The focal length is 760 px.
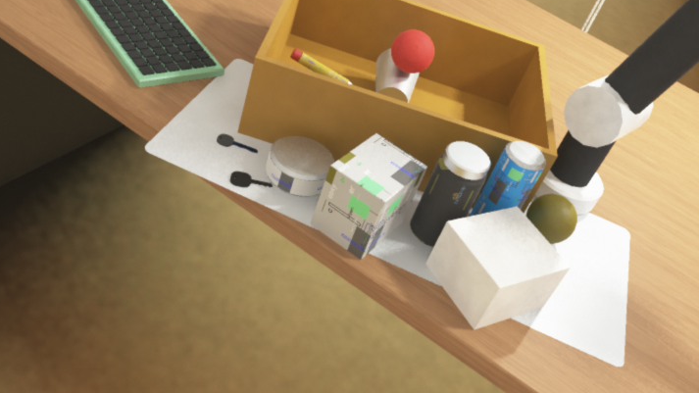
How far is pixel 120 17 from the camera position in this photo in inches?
43.53

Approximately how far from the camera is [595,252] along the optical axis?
1039 millimetres

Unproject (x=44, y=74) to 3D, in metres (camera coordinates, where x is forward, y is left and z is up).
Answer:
(1.845, 0.740, 0.295)

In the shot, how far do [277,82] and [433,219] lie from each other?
259mm

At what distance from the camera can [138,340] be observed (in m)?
1.721

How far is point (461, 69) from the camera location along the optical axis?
1.229 metres

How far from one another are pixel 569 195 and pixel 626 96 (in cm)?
16.4

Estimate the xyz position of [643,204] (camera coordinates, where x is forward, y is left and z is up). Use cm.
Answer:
(116.1, -45.0, -1.2)

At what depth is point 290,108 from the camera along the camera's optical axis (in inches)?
38.41

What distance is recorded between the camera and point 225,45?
116.1cm

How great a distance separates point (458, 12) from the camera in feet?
4.858

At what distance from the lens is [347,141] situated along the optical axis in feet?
3.266

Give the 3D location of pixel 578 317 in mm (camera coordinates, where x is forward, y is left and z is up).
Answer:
(934, -282, -148)

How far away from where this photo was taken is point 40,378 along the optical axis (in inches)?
62.52

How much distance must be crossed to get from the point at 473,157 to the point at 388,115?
0.132 m

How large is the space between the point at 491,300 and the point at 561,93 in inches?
25.04
